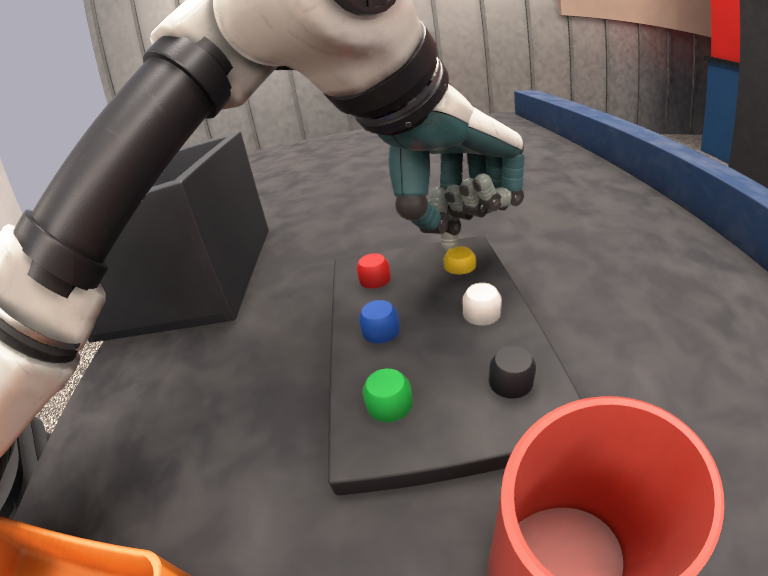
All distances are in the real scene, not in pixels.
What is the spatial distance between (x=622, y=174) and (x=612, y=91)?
13.465 ft

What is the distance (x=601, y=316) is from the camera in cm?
26.5

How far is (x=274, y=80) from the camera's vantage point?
3.217m

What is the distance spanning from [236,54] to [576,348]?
0.272 m

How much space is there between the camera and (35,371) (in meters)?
0.124

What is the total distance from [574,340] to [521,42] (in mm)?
3938

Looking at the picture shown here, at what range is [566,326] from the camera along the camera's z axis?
0.263m

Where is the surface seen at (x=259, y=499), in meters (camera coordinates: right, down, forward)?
(-0.067, 0.115, 0.187)

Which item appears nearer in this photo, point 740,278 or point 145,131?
point 145,131

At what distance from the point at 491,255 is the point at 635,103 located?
464.3 cm

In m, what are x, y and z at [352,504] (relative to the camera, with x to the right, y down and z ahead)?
(-0.016, 0.110, 0.181)

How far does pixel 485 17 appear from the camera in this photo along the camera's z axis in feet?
9.780

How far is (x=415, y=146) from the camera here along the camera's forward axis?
0.719ft

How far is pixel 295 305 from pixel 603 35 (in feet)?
14.602

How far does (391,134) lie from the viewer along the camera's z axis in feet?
0.683

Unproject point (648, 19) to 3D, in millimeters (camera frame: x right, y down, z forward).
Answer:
(2816, -2858, 2868)

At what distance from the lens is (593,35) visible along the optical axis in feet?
10.094

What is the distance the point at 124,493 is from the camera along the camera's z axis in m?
0.189

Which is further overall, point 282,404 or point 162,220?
point 162,220

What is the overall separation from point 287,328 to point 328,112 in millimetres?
3582

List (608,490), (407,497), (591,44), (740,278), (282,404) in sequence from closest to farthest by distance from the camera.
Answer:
1. (608,490)
2. (407,497)
3. (282,404)
4. (740,278)
5. (591,44)

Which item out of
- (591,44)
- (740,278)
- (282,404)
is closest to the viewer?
(282,404)

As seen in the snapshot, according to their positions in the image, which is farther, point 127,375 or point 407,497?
point 127,375
